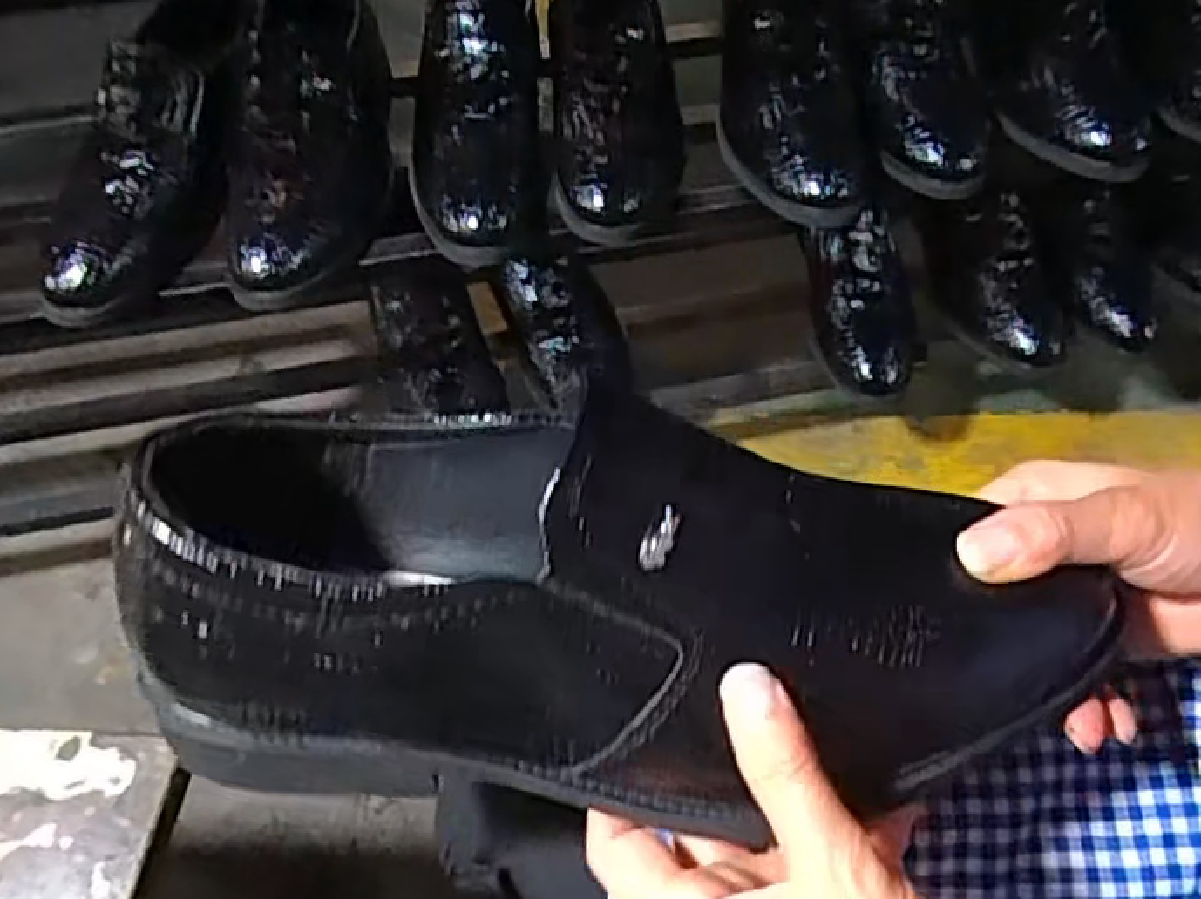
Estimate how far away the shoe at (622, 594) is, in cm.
27.5
